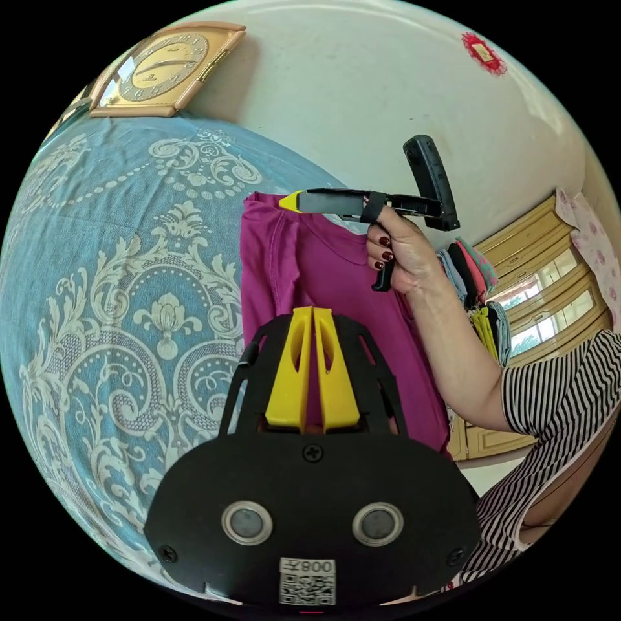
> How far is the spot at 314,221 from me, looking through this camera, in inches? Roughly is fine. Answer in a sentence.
That's 18 in.
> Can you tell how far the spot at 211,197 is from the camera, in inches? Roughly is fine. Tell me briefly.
Looks like 11 in.
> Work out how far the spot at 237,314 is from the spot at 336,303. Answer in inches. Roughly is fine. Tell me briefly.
Approximately 8 in.
